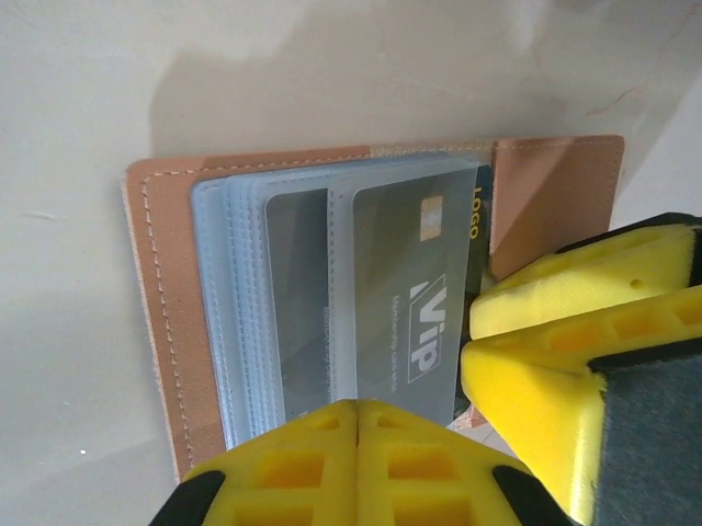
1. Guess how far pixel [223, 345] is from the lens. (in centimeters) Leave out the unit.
9.7
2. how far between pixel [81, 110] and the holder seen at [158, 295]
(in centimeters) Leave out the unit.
3.8
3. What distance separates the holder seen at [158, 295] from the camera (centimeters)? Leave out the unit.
9.0
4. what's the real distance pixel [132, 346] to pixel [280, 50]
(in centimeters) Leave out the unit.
7.4
